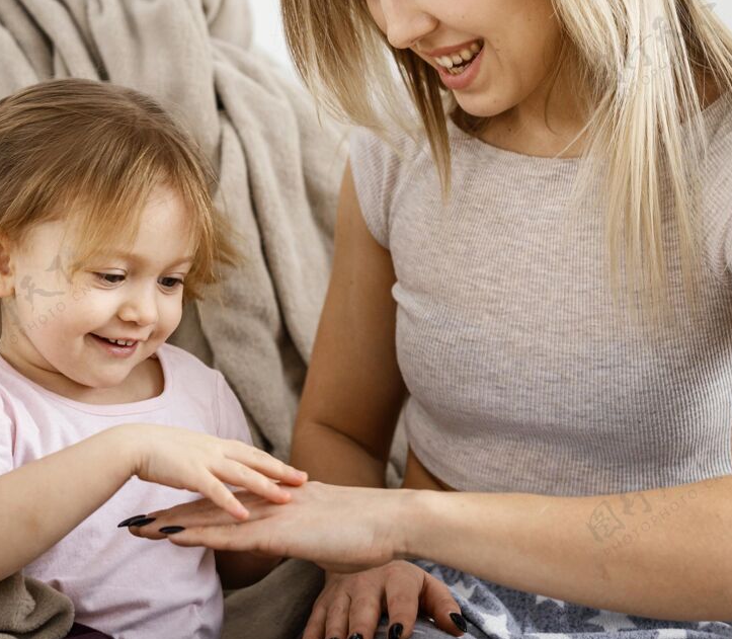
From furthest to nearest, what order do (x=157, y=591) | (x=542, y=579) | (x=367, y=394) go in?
(x=367, y=394) → (x=157, y=591) → (x=542, y=579)

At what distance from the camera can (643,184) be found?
1.07 meters

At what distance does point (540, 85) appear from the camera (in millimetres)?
1202

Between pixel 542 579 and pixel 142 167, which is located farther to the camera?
pixel 142 167

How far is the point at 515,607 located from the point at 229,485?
1.00 feet

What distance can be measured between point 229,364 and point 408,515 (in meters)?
0.46

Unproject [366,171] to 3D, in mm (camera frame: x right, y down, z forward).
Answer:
(0, -156, 1303)

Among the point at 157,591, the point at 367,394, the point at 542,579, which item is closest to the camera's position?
the point at 542,579

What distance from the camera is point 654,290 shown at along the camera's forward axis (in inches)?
42.9

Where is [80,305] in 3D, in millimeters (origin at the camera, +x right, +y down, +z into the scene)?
(-251, -12, 1083)

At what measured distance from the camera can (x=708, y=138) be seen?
3.57ft

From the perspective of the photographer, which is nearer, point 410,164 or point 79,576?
point 79,576

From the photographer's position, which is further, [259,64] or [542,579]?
[259,64]

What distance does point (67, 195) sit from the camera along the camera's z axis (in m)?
1.08

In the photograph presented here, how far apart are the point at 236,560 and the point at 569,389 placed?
14.9 inches

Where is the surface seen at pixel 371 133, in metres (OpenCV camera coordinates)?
(0.01, -0.20, 1.30)

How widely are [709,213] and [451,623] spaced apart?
414 millimetres

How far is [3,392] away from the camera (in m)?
1.11

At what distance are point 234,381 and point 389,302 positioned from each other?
191mm

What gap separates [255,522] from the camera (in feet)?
3.13

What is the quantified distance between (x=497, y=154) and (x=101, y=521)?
51 cm

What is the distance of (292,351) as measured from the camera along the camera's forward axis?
4.76ft

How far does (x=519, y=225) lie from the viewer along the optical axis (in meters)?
1.17
